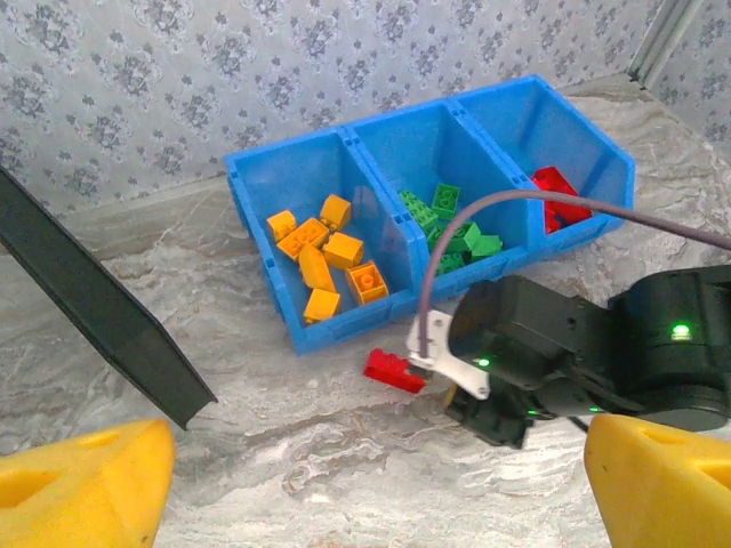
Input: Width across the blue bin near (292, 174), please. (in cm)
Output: 15.2cm
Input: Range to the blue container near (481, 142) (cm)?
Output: Roughly 55.3cm.
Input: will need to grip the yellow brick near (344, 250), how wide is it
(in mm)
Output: 47mm or so.
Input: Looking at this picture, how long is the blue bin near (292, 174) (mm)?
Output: 246mm.
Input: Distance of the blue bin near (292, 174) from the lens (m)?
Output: I'd say 0.578m.
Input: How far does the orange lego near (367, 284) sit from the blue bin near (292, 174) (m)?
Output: roughly 0.182m
